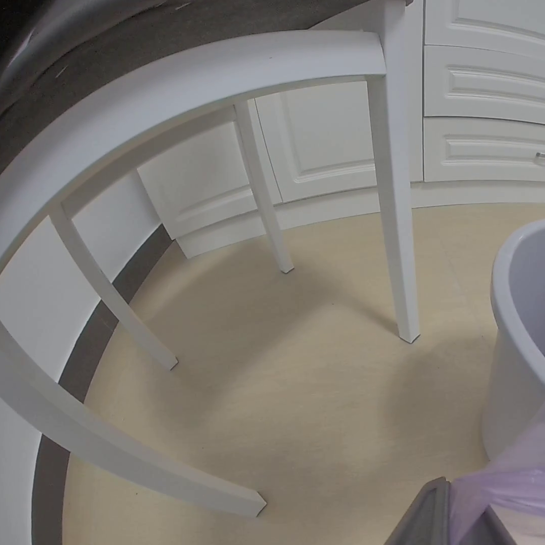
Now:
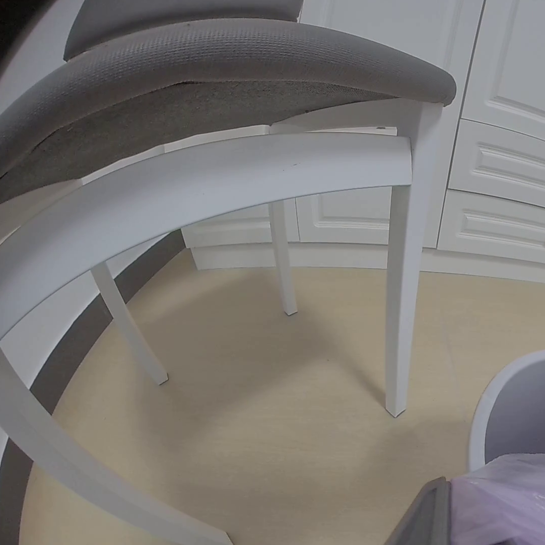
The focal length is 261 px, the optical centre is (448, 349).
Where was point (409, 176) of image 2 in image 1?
[383, 66]
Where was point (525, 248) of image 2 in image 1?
[515, 167]
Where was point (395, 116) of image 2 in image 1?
[359, 20]
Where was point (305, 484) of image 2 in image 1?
[330, 424]
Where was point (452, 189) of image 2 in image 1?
[428, 116]
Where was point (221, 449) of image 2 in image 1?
[240, 411]
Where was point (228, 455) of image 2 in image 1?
[249, 414]
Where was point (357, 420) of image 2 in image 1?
[373, 352]
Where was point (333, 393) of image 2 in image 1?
[343, 332]
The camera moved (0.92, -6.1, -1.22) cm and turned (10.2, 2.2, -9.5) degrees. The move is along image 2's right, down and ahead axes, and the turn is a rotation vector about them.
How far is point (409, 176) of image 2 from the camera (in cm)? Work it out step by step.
In image 1: (383, 66)
Lens distortion: too large to triangulate
Depth ~ 18.5 cm
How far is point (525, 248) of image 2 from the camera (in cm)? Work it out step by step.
In image 1: (515, 167)
Lens distortion: too large to triangulate
Depth ~ 78.6 cm
